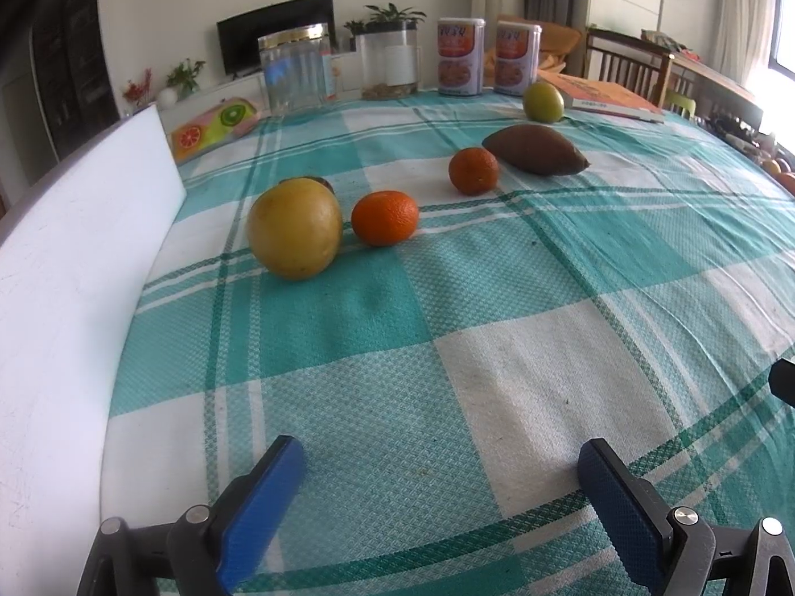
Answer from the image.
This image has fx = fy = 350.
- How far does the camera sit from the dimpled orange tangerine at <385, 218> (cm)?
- The depth is 16.4 centimeters.
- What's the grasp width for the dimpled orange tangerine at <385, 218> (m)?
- Probably around 0.035 meters.
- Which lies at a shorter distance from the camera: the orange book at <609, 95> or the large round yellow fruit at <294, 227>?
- the large round yellow fruit
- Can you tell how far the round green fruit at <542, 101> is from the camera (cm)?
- Looks like 31.1 centimeters.
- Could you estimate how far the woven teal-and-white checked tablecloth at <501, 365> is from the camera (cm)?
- Roughly 13.4 centimeters.
